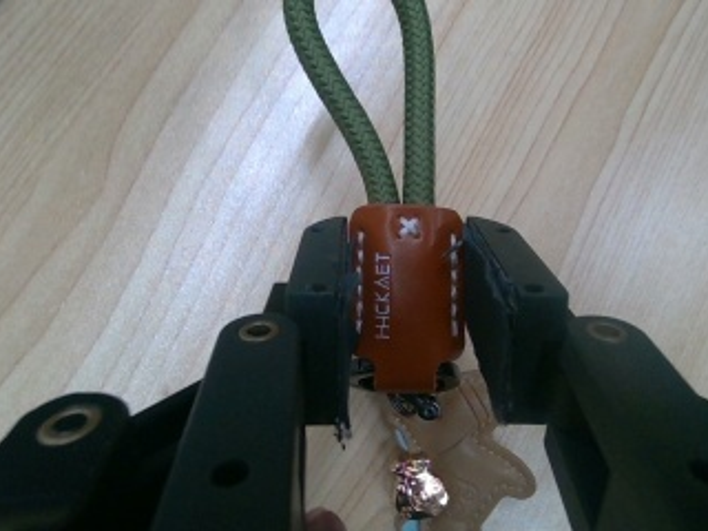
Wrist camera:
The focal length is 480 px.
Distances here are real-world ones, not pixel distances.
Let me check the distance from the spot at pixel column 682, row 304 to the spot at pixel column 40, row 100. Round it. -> Approx. 21 cm
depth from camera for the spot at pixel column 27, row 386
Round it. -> Approx. 14 cm
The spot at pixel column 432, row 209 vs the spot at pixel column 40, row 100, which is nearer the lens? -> The spot at pixel column 432, row 209
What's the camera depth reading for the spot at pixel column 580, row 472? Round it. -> Approx. 7 cm
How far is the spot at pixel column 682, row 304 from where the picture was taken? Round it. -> Approx. 15 cm
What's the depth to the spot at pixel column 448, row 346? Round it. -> Approx. 10 cm
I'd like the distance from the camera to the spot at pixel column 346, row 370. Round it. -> Approx. 9 cm
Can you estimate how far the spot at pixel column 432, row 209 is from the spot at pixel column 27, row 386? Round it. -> Approx. 13 cm
